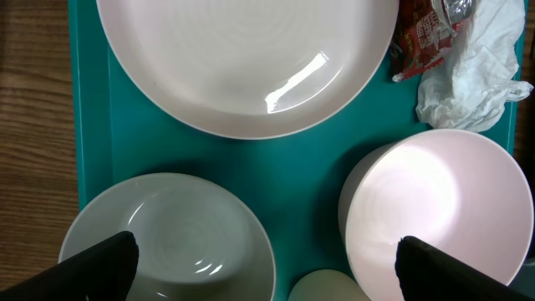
Would pulling the teal tray at column 84, row 125 to the left bring it closer to the centre of the photo?
No.
Would turning the camera right reduce the error in centring the grey-white bowl at column 171, row 242?
No.
Which direction of camera yaw, right or left, would bring the teal tray at column 84, row 125 closer to the middle of the image?
Left.
